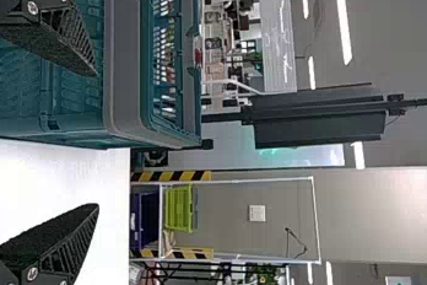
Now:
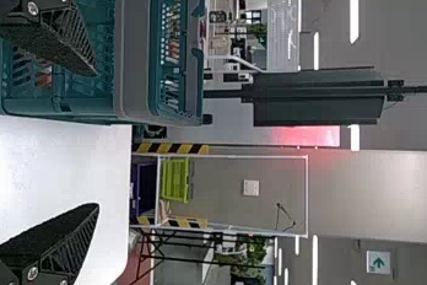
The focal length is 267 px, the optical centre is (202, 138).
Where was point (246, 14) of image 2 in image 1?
[241, 43]
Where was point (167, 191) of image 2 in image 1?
[170, 220]
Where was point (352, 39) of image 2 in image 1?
[346, 61]
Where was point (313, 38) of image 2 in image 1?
[308, 63]
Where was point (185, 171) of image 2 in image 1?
[189, 199]
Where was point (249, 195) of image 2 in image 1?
[256, 221]
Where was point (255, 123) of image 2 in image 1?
[257, 145]
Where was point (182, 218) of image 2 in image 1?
[187, 248]
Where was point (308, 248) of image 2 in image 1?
[322, 276]
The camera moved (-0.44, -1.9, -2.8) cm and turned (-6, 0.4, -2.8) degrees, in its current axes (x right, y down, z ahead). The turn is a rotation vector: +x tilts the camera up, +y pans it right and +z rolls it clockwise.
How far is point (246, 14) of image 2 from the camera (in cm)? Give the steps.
In image 1: (241, 43)
Lens distortion: small
With the camera's turn undone = (241, 43) rotated by (6, -0.4, 2.8) degrees = (246, 12)
Shift in y = 12 - 14 = -2 px, too small to triangulate
Depth: about 778.9 cm
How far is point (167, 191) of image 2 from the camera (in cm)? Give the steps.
In image 1: (170, 220)
Lens distortion: small
With the camera's turn undone = (170, 220) rotated by (6, -0.4, 2.8) degrees = (166, 189)
Shift in y = 189 - 191 = -2 px, too small to triangulate
Depth: about 203.9 cm
